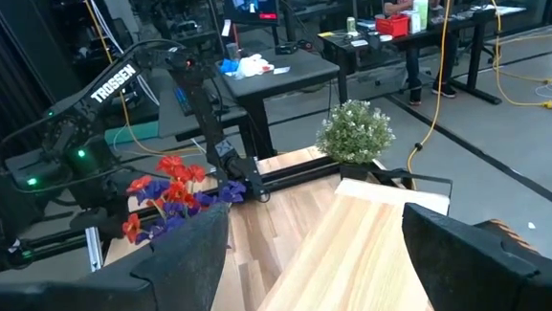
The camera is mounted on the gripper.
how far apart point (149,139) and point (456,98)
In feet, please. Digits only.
10.3
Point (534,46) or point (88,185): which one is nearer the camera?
point (88,185)
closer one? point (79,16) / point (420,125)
point (420,125)
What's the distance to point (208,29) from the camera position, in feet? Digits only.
11.6
